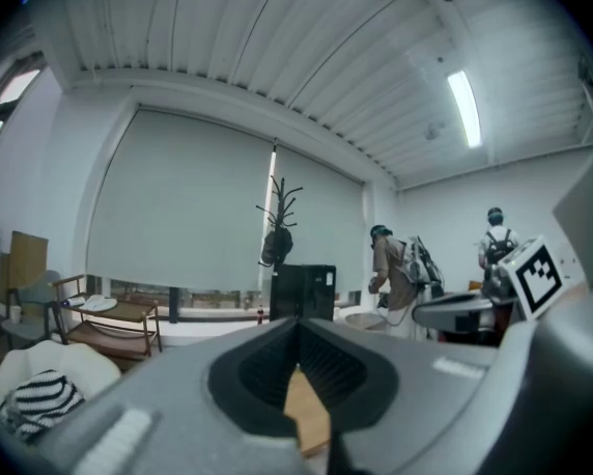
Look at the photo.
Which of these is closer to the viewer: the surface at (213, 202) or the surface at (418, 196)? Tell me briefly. Closer: the surface at (213, 202)
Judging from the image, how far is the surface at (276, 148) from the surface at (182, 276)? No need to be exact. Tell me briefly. 1.6 m or so.
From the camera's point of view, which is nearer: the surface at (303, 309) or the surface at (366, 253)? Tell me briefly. I'd say the surface at (303, 309).
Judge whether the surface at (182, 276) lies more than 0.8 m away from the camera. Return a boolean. True
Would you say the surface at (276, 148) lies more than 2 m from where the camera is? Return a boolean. False
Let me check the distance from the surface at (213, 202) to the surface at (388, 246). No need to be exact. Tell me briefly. I'd say 1.6 m.
